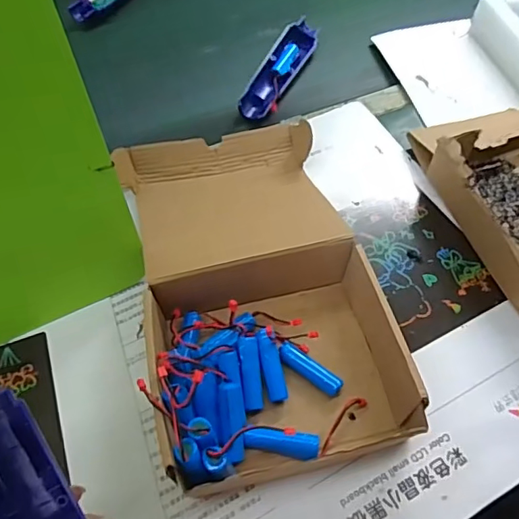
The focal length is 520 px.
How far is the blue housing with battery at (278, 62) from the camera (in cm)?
58.6
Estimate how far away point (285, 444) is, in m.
0.34
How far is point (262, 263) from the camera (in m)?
0.38
